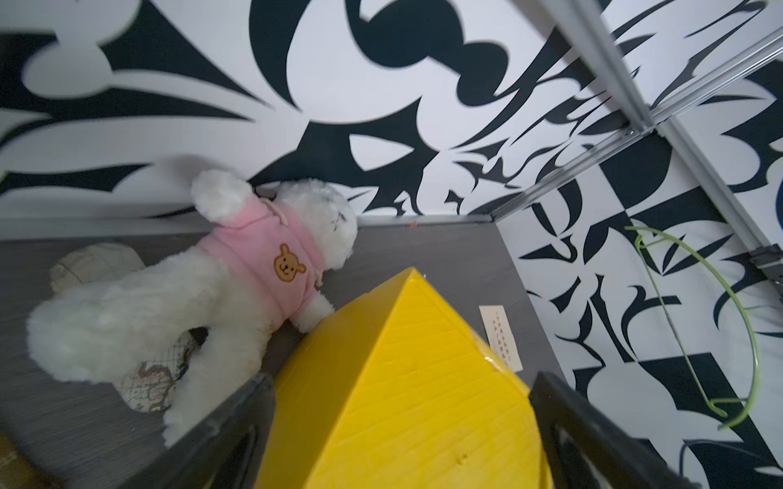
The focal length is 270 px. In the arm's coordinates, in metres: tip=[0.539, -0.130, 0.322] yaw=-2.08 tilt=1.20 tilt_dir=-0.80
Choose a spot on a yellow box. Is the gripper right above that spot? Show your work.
Yellow box: at (403, 408)
Going straight down, the gripper lands at: (318, 409)
Error right in the image: about 0.061 m
Error up in the image: about 0.004 m
Image right, in the arm's axes = (cos(yaw), sin(yaw)) = (cos(-2.08), sin(-2.08)) = (-0.487, -0.873)
Image up, in the arm's axes = (-sin(yaw), cos(yaw)) = (0.873, -0.487)
Move = error right * image right + error up * image up = 0.061 * (-0.487, -0.873) + 0.004 * (0.873, -0.487) = (-0.026, -0.055) m
New position = tip + move = (0.539, -0.130) + (-0.026, -0.055) = (0.513, -0.185) m
Distance to move = sqrt((-0.026)^2 + (-0.055)^2) = 0.061 m
Lined up (within 0.02 m)? 0.061 >= 0.02, so no
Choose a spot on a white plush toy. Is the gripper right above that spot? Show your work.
White plush toy: at (243, 280)
Going straight down, the gripper lands at: (318, 409)
Error right in the image: about -0.044 m
Error up in the image: about 0.111 m
Image right, in the arm's axes = (cos(yaw), sin(yaw)) = (cos(-2.08), sin(-2.08)) = (-0.487, -0.873)
Image up, in the arm's axes = (-sin(yaw), cos(yaw)) = (0.873, -0.487)
Move = error right * image right + error up * image up = -0.044 * (-0.487, -0.873) + 0.111 * (0.873, -0.487) = (0.118, -0.016) m
New position = tip + move = (0.539, -0.130) + (0.118, -0.016) = (0.657, -0.146) m
Distance to move = sqrt(0.118^2 + (-0.016)^2) = 0.119 m
Lined up (within 0.02 m)? 0.119 >= 0.02, so no
